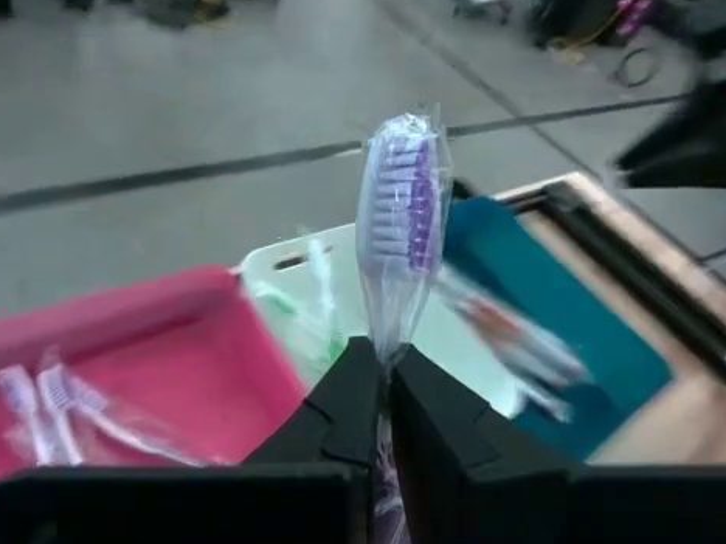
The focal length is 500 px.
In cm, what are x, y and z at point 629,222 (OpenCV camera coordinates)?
(37.9, -7.1, 73.7)

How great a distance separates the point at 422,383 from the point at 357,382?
0.011 meters

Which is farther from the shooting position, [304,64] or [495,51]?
[495,51]

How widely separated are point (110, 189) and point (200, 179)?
1.017ft

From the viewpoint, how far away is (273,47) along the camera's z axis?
2.644 m

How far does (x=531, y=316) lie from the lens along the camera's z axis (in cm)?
54.9

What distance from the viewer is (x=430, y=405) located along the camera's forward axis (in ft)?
0.249

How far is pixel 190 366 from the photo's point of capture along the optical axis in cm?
37.6

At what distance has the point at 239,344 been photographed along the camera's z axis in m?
0.377

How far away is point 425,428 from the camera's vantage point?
0.074 meters

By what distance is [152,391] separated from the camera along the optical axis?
0.354m

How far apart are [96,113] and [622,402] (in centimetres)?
199.5

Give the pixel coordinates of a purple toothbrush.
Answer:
[399, 208]

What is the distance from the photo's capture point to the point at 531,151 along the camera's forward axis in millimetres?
2778

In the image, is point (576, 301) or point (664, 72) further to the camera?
point (664, 72)

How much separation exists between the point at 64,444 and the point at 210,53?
2482 mm

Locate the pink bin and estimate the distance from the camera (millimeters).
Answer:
[129, 371], 357 millimeters

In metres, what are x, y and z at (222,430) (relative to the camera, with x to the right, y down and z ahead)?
(-0.101, 0.113, 0.352)

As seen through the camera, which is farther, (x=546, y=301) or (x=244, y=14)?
(x=244, y=14)
